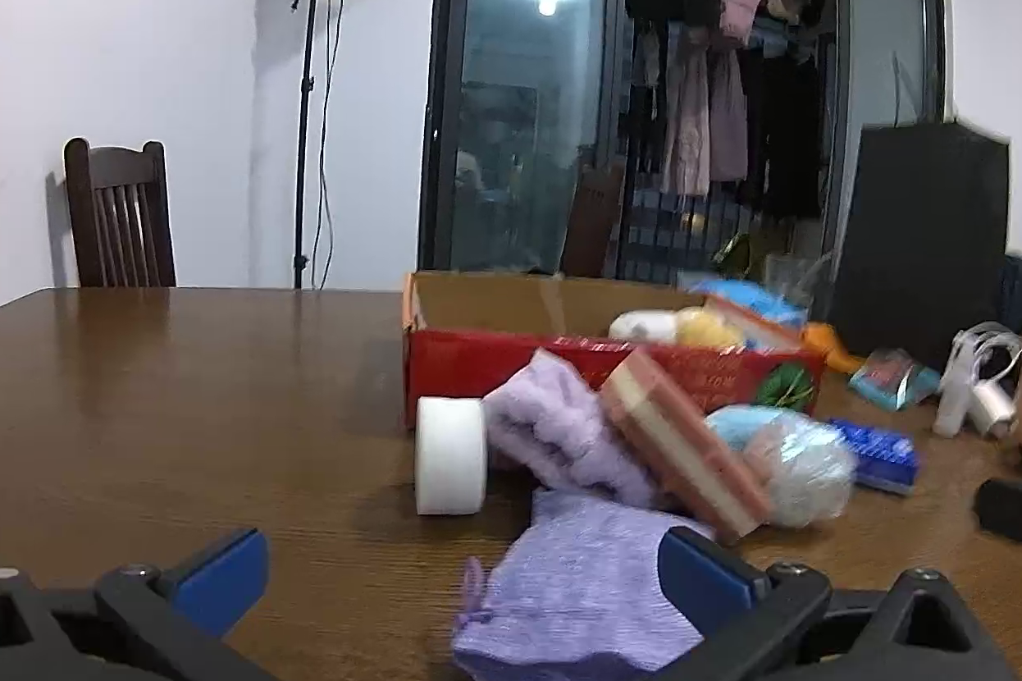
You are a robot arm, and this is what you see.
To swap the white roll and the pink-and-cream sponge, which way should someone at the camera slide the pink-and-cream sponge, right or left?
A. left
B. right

A

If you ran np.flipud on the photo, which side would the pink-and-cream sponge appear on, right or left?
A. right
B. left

A

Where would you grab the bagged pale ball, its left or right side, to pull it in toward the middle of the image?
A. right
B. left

B

